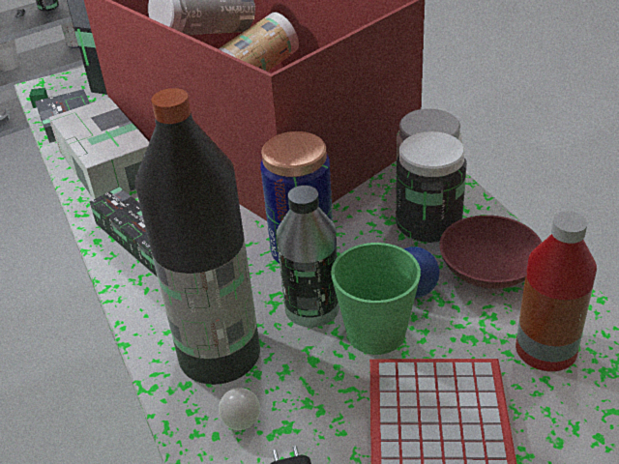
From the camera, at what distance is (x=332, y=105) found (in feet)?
3.155

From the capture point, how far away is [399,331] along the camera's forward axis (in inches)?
32.52

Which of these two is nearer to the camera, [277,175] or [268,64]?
[277,175]

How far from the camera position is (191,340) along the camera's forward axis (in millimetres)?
788

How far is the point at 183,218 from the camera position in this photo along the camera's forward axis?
2.255 ft

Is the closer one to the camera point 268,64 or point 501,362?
point 501,362

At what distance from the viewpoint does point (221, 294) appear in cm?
75.2

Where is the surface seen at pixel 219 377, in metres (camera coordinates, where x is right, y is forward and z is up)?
(-0.092, 0.820, -0.148)

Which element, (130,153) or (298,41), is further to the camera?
(298,41)

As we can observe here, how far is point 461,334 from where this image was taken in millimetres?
858

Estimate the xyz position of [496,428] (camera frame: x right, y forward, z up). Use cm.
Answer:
(17.3, 74.4, -18.2)

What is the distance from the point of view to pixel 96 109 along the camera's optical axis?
115.3 centimetres

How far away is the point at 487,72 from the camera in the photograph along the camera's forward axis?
2.635 m

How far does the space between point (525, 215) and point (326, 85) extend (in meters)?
1.251

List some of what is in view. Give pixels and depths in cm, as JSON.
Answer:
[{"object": "bottle", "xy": [308, 260], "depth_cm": 81.8}, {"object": "cup", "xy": [375, 282], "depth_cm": 86.7}]

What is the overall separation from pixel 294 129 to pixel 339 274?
0.195 metres

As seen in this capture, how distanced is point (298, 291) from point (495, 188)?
1416 millimetres

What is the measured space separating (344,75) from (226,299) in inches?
13.30
